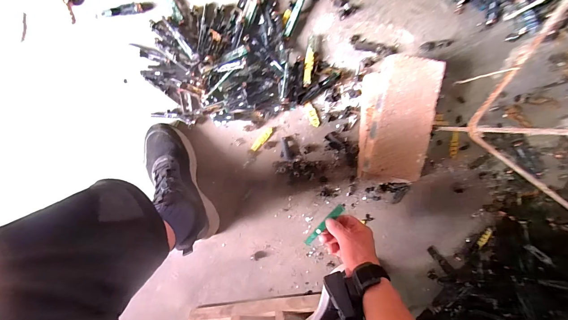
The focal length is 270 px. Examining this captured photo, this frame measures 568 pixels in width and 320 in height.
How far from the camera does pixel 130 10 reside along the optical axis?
0.528m

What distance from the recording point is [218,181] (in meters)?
0.595

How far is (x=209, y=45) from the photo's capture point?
526 millimetres

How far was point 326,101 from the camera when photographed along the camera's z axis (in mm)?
576

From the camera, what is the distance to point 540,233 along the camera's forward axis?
60.3 cm

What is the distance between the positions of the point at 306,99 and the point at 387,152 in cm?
19.5

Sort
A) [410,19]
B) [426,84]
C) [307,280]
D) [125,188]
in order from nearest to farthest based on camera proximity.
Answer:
1. [125,188]
2. [426,84]
3. [410,19]
4. [307,280]

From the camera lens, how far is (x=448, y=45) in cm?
56.4

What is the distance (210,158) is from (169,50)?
0.230 meters

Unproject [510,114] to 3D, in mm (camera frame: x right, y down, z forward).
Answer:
(481, -96, 570)

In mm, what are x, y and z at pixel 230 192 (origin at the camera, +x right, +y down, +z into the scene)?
(-119, 72, 597)

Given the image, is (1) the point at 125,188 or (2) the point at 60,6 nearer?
(1) the point at 125,188

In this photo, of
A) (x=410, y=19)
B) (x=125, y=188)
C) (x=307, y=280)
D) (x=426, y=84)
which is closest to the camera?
(x=125, y=188)

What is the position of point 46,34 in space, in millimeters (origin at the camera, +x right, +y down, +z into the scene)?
(-473, -249, 534)

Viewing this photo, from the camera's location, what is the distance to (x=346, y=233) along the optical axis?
1.505 ft

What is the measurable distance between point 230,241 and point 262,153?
0.708 feet

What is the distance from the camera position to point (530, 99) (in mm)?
566

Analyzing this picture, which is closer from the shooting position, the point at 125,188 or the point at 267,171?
the point at 125,188

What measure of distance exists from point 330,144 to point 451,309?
0.468m

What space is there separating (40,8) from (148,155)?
1.141 ft

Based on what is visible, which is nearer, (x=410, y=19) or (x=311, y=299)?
(x=410, y=19)

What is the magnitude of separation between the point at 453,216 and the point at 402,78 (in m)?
0.352

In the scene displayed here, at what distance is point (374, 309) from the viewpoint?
1.224 feet
